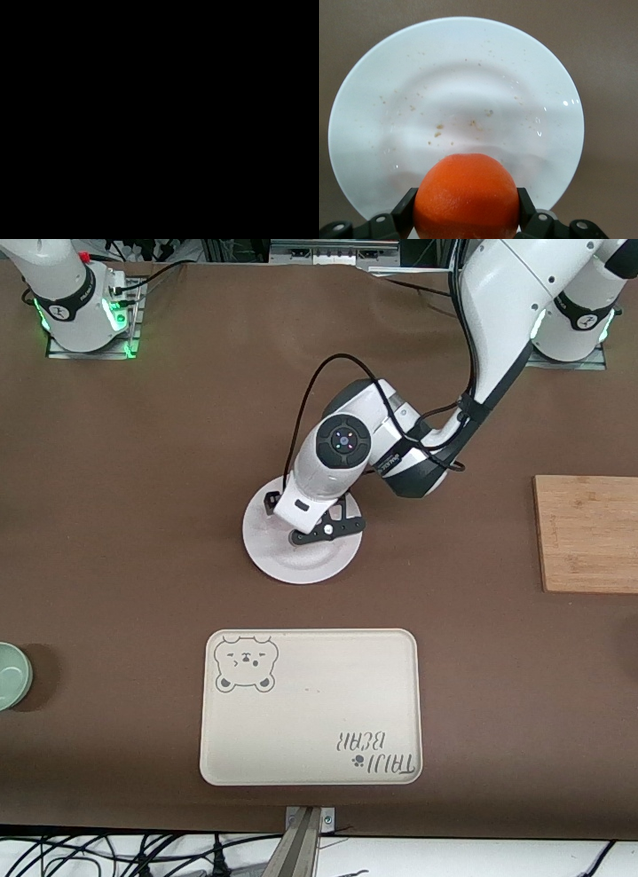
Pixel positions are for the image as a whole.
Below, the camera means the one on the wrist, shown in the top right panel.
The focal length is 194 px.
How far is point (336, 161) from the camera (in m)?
0.16
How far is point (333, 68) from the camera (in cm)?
16.6
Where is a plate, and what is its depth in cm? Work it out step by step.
Position in the image: (468, 89)
Endpoints: (329, 122), (581, 109)
Size in pixels = sqrt((581 - 329)**2 + (122 - 109)**2) = 252 px
Real size ~ 21.3 cm
Depth = focal length * real size / size in pixels = 194 * 21.3 / 252 = 16.4 cm
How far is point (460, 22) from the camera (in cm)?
13.8
